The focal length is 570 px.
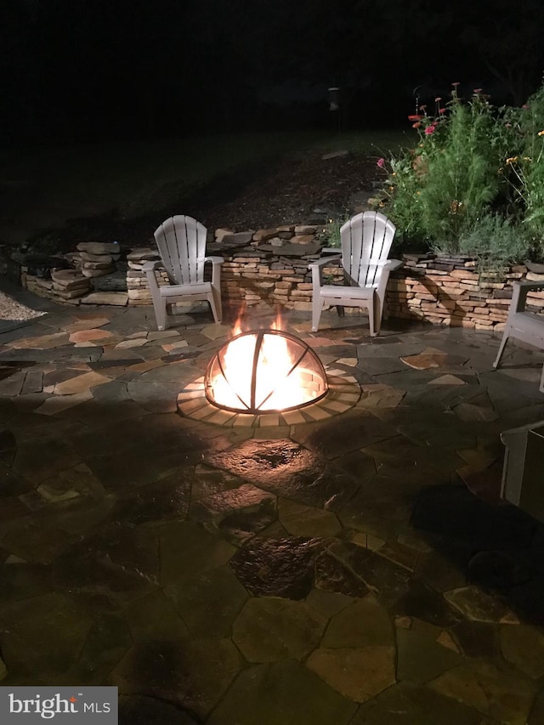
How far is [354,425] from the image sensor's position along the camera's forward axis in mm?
3361

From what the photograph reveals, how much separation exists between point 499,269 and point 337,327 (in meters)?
1.50

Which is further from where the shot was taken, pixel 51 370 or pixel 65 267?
pixel 65 267

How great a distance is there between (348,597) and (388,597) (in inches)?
5.7

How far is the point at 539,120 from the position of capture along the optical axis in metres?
5.24

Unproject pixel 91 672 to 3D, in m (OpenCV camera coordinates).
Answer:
(-0.57, 0.97, 1.79)

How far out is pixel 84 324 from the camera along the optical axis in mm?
5641

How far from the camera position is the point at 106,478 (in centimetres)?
286

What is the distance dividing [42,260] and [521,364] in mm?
5436

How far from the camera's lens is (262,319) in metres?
5.65

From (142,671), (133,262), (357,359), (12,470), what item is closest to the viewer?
(142,671)

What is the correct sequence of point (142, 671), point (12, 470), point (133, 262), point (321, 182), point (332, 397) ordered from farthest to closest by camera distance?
point (321, 182)
point (133, 262)
point (332, 397)
point (12, 470)
point (142, 671)

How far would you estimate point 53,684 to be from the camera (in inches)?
69.0

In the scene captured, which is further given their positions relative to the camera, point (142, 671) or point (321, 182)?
point (321, 182)

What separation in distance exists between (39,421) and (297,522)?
1.88 metres

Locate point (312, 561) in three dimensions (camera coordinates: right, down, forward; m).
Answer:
(0.16, 0.79, 2.25)

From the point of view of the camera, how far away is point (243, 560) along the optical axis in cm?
227

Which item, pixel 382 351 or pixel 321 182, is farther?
pixel 321 182

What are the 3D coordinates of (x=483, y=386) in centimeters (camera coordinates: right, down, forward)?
(144, 16, 387)

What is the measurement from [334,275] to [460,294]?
1261mm

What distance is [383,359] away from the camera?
176 inches

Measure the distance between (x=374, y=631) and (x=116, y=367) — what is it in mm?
3068

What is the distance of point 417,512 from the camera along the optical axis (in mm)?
2529
